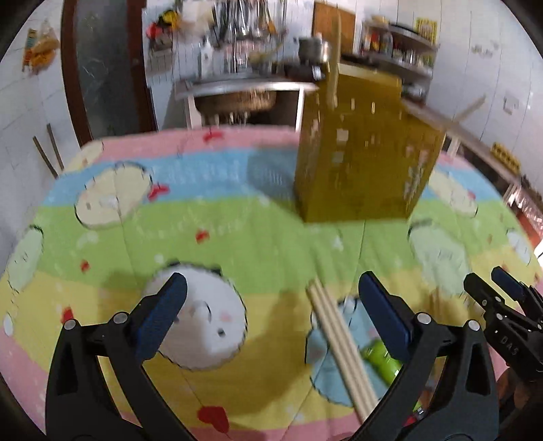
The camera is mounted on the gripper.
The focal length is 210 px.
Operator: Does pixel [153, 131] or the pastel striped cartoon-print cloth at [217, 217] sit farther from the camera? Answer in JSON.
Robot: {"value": "pixel [153, 131]"}
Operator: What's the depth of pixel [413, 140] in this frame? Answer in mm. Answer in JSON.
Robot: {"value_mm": 160}
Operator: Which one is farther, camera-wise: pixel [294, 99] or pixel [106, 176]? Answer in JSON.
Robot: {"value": "pixel [294, 99]"}
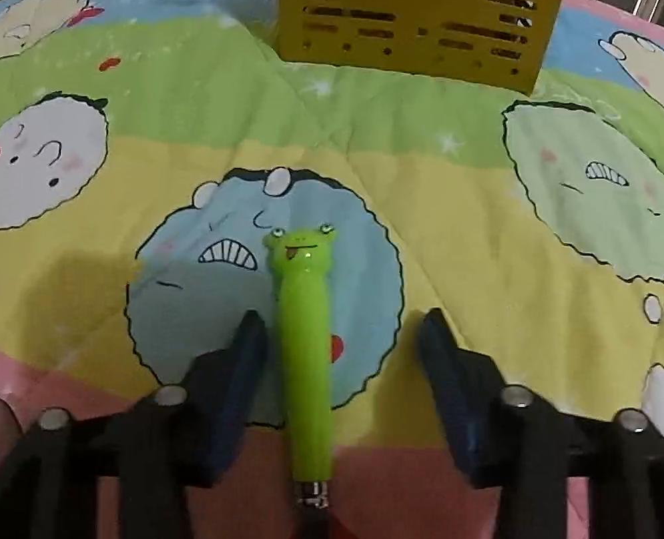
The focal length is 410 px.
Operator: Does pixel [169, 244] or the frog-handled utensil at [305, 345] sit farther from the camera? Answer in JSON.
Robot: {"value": "pixel [169, 244]"}
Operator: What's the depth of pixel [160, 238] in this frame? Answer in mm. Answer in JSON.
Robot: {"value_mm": 144}
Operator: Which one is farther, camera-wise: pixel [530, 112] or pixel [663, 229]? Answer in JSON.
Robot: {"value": "pixel [530, 112]"}
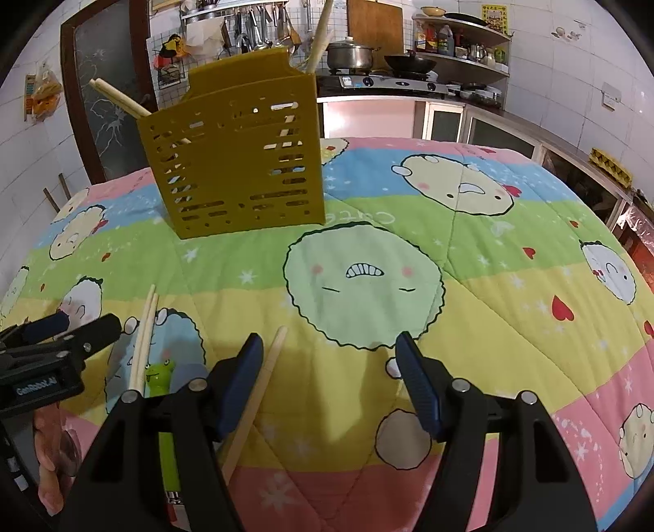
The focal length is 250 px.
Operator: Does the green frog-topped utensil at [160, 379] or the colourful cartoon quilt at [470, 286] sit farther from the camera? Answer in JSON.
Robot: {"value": "colourful cartoon quilt"}
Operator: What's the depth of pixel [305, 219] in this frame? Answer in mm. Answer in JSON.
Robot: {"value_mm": 221}
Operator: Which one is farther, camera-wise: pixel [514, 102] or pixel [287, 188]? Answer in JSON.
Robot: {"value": "pixel [514, 102]"}
